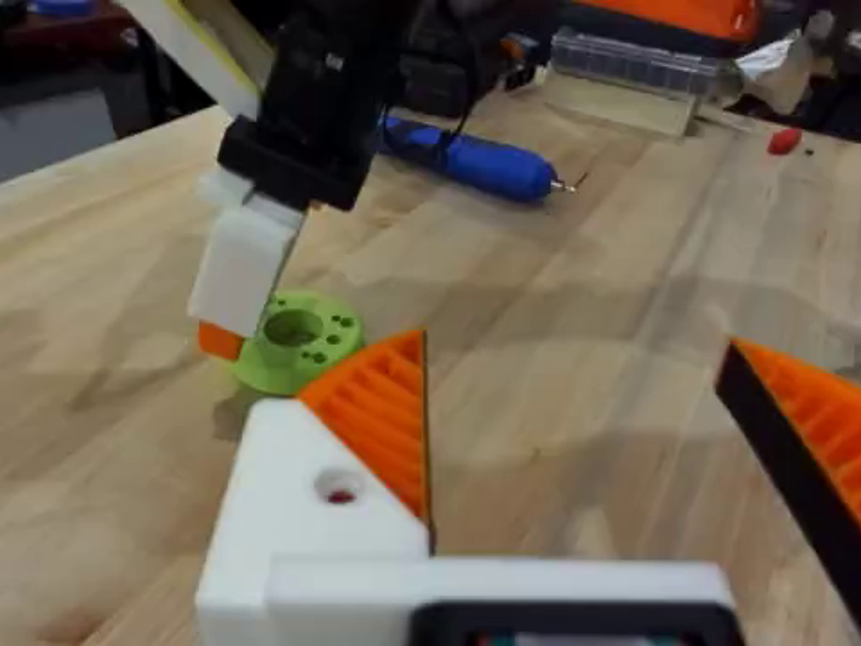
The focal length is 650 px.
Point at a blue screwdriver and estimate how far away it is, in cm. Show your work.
Position in the image: (503, 169)
Opposite edges: (470, 184), (485, 140)
Apparent size = √((485 - 470)² + (184 - 140)²) = 46 px
Physical size ≈ 4.3 cm
Depth = focal length × physical size / apparent size = 650 × 4.3 / 46 = 60.8 cm
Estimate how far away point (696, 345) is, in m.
0.472
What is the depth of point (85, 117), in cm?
148.8
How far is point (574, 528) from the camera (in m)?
0.340
